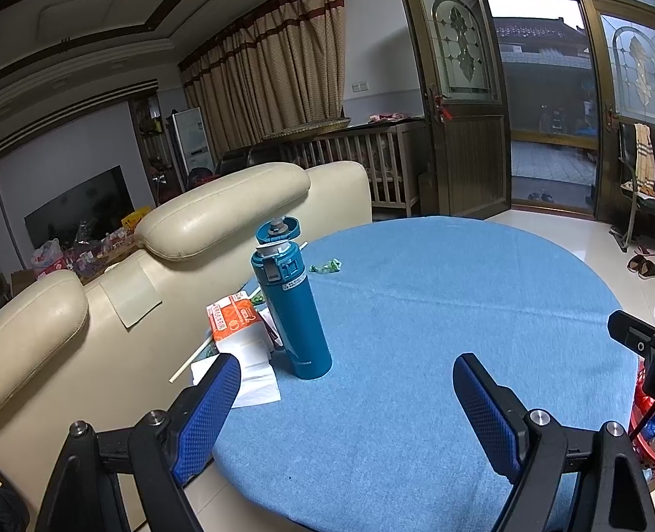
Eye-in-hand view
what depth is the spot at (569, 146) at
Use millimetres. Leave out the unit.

1942

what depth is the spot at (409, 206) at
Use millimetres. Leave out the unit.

2374

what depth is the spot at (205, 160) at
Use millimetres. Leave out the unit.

4221

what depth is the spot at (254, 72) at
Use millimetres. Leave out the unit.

3135

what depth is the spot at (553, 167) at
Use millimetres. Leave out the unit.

2220

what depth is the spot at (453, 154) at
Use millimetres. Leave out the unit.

1938

